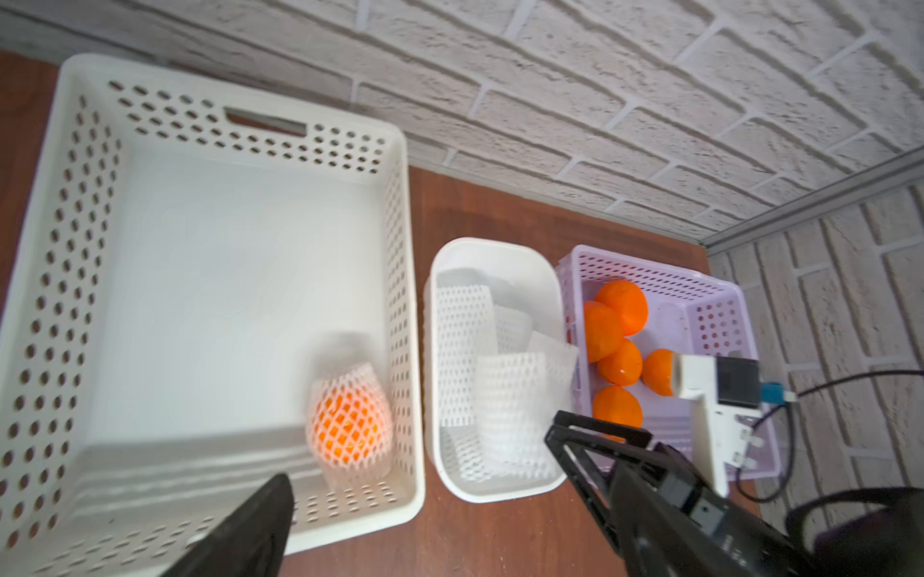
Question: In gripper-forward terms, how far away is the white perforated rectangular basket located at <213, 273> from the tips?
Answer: 22.6 centimeters ahead.

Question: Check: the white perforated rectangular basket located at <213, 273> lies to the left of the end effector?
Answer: yes

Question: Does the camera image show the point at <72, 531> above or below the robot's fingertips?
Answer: The point at <72, 531> appears below the robot's fingertips in the camera image.

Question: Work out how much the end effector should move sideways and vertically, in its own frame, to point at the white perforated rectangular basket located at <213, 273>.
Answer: It's 23.2 centimeters to the left and 3.3 centimeters down.

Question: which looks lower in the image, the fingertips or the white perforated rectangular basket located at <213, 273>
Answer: In the image, the fingertips appear lower than the white perforated rectangular basket located at <213, 273>.

